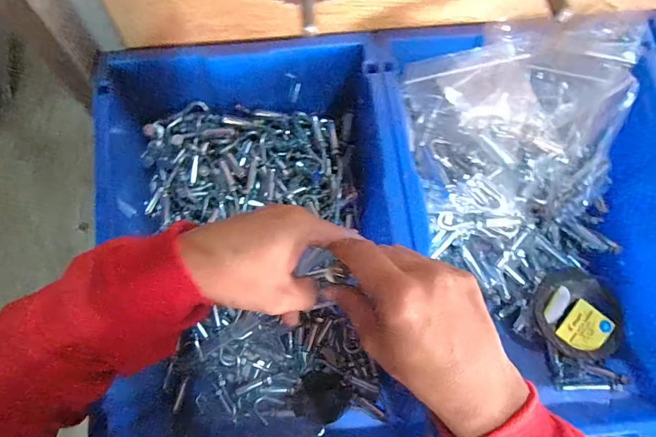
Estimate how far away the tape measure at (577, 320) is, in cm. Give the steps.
Edges: (532, 316), (622, 316)
True size ≈ 10.8 cm
Apparent size = 622 - 532 = 90 px
Focal length ≈ 390 px
Depth = focal length * true size / apparent size = 390 * 10.8 / 90 = 46.8 cm
